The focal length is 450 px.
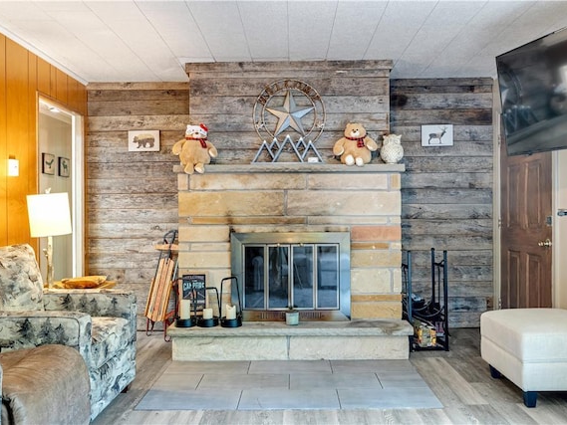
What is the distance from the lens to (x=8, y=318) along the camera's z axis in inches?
88.9

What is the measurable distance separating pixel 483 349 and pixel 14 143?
3610 mm

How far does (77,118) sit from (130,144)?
0.54 meters

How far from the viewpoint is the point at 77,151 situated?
4.29m

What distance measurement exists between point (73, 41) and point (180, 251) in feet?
5.79

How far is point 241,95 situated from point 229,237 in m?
1.21

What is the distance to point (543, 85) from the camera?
276cm

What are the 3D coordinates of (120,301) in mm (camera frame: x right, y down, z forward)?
(-1049, 569, 2889)

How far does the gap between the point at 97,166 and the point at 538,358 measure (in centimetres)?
395

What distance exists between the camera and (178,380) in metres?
3.05

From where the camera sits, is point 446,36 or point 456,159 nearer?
point 446,36

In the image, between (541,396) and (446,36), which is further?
(446,36)

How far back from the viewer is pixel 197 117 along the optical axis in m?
3.79

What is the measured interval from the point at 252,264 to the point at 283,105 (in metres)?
1.36

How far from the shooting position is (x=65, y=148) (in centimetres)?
519

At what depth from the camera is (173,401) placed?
271cm

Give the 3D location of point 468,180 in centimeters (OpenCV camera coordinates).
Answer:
(176, -30, 422)

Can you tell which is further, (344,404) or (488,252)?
(488,252)

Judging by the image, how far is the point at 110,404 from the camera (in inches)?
106

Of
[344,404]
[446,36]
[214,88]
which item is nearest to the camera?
[344,404]

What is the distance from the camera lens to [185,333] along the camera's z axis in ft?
11.1

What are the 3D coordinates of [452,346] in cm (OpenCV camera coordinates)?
(142, 112, 372)

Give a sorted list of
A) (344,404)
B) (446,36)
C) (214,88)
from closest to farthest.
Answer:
(344,404) → (446,36) → (214,88)
